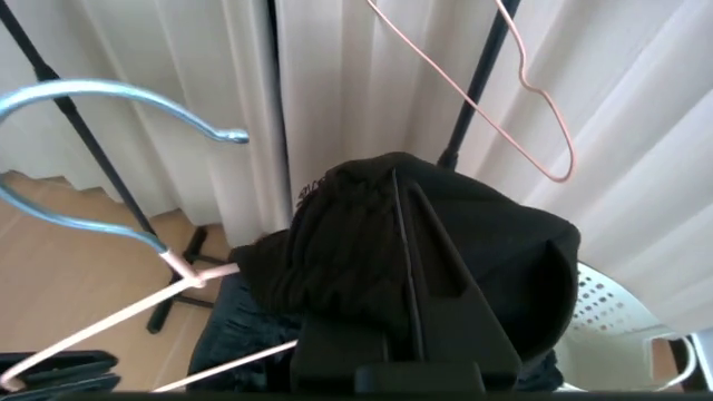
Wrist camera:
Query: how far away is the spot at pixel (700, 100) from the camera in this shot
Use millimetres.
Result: 576
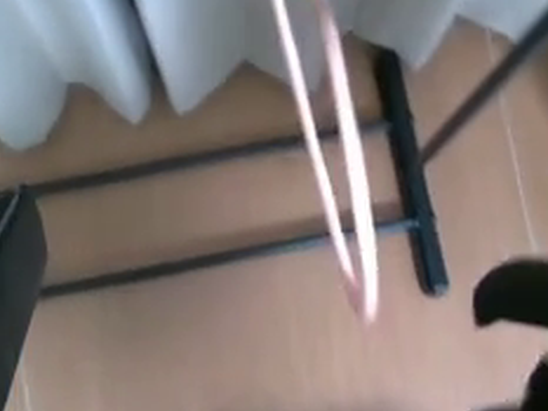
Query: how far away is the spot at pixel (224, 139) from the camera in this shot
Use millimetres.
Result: 1246
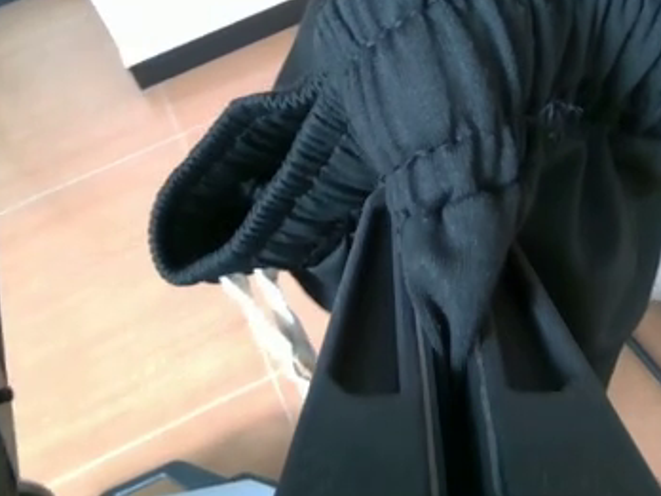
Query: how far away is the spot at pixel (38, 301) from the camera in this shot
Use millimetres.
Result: 1516
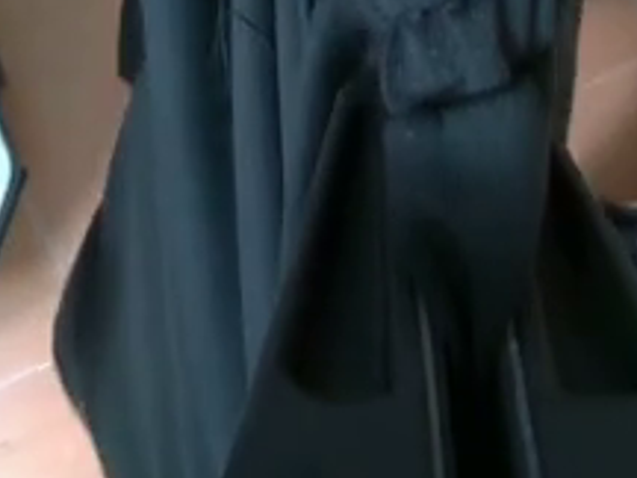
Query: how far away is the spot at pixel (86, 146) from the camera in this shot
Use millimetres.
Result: 1133
